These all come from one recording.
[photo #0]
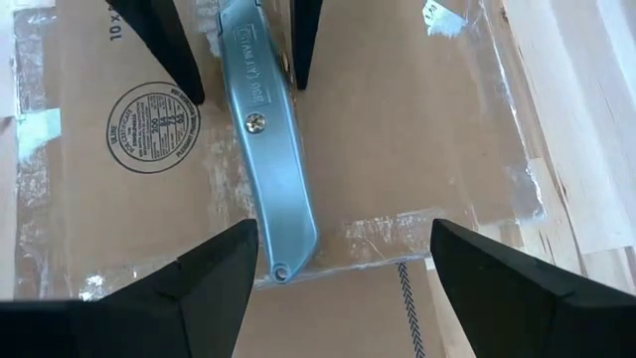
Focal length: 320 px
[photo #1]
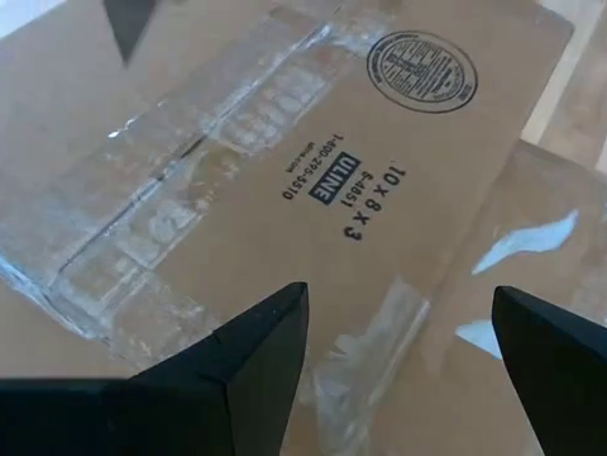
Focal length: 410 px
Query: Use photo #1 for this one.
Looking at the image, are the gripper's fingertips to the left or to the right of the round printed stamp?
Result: Left.
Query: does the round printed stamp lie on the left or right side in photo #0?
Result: Left.
